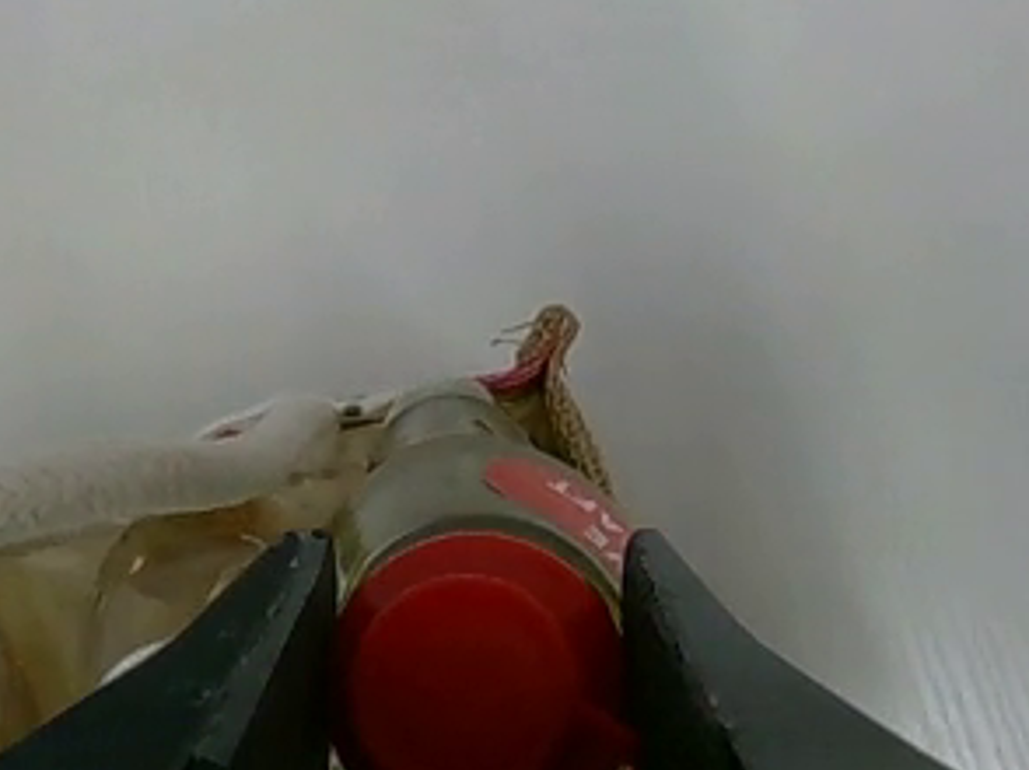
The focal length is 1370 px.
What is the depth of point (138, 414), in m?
0.409
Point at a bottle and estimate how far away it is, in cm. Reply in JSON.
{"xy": [481, 635], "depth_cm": 12.7}
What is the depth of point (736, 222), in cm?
41.2
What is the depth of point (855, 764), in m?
0.085
